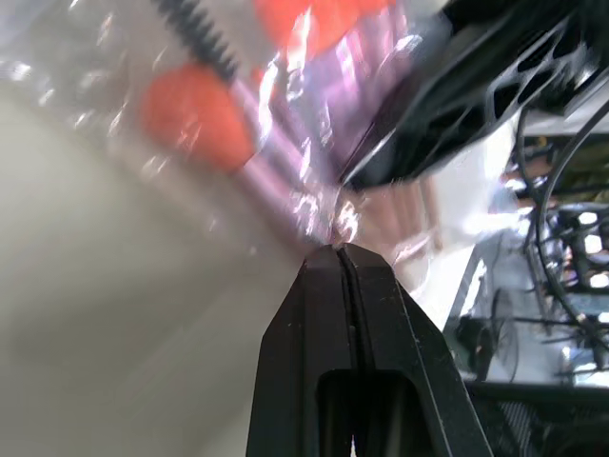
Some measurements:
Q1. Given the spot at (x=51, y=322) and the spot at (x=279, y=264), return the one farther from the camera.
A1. The spot at (x=279, y=264).

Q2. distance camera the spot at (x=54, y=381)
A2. 6.8 cm.

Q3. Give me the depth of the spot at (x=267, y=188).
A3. 8.7 cm.

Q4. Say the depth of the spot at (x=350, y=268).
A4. 7.6 cm.

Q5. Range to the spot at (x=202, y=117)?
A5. 7.8 cm.

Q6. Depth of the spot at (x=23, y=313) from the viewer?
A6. 6.6 cm.

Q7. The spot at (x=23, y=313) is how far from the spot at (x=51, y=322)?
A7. 0.5 cm.

